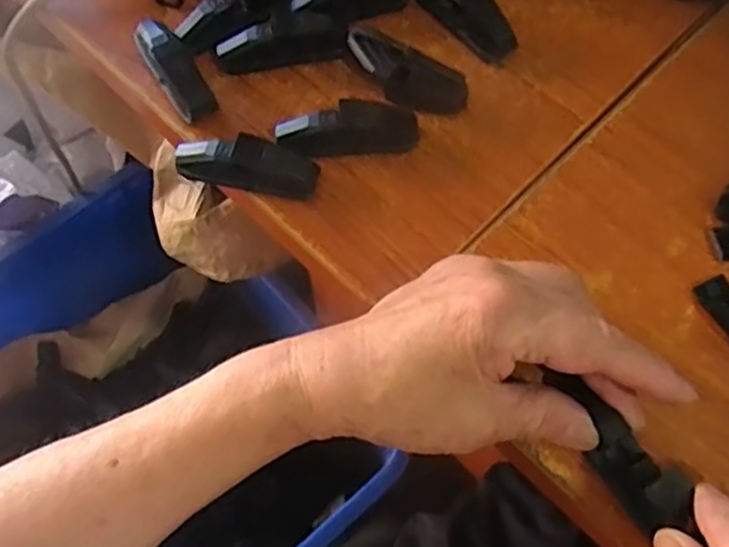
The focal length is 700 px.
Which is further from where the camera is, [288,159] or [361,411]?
[288,159]

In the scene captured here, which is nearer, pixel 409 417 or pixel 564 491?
pixel 409 417

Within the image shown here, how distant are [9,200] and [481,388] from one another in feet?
1.989

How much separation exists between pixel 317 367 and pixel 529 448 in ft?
0.345

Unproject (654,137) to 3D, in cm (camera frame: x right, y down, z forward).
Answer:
(15.7, -7.4, 37.9)

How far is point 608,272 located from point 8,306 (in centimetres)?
63.3

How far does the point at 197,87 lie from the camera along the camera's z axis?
37.7 cm

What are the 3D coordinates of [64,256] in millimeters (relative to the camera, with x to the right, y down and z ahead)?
(-318, -18, 741)

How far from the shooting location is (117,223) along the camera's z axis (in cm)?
75.5

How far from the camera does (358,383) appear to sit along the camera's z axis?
27.3cm

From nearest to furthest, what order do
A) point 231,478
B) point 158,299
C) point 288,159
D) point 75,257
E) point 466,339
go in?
point 466,339, point 231,478, point 288,159, point 75,257, point 158,299

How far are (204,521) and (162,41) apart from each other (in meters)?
0.533

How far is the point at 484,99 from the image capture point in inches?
15.34

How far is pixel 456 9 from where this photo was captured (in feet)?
1.305

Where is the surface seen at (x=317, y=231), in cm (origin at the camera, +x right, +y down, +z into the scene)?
(-2.4, -2.1, 35.5)

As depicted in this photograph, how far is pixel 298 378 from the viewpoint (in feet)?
0.916

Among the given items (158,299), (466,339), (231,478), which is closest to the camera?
(466,339)

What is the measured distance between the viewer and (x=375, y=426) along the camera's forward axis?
0.275 meters

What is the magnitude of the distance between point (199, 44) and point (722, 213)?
0.297 m

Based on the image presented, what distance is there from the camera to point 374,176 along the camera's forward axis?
36.9cm

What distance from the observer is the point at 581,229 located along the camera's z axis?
35.6cm

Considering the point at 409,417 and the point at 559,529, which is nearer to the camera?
the point at 409,417

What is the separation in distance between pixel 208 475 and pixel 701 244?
0.260 metres
